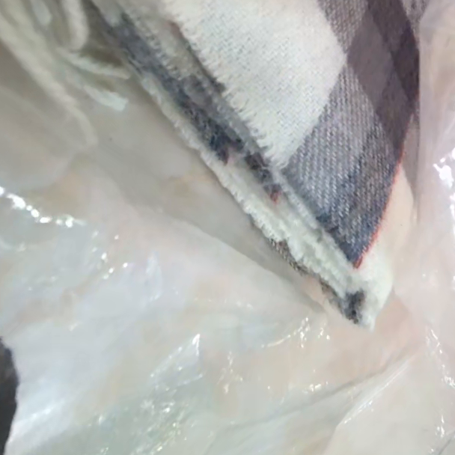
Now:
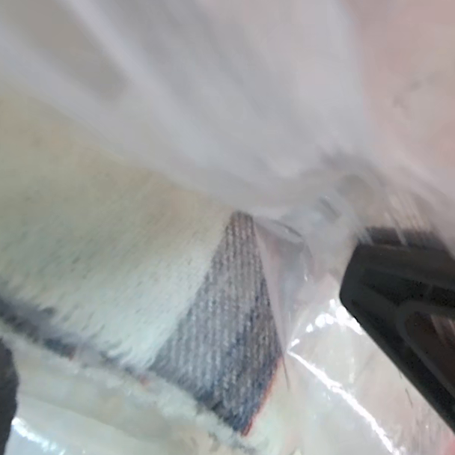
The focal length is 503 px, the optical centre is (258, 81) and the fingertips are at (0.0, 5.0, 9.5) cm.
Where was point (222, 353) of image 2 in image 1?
[352, 162]
